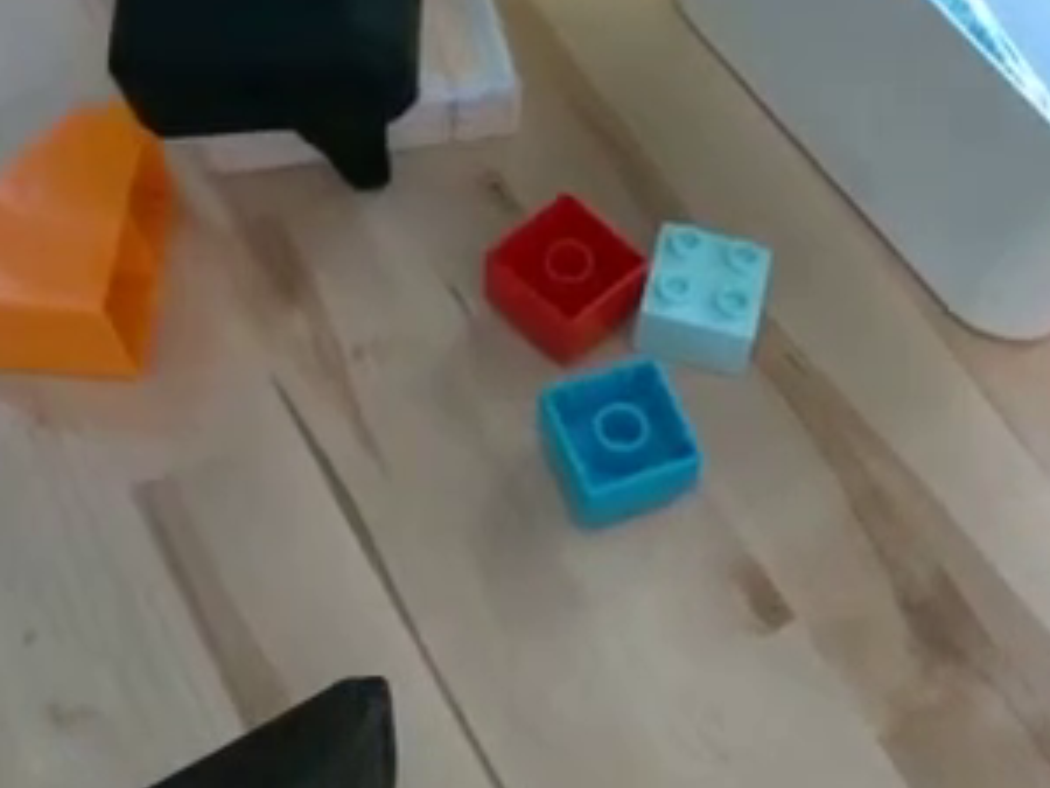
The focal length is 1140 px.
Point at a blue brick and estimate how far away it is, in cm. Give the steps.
Pixel: (610, 415)
Edges: (597, 372), (643, 512)
Size in the image = sqrt((643 - 597)^2 + (512 - 372)^2) = 147 px
Physical size ≈ 3.7 cm
Depth = focal length * physical size / size in the image = 1140 * 3.7 / 147 = 28.7 cm
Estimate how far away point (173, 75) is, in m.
0.23
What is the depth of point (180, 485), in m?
0.29
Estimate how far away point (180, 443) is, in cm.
29.1
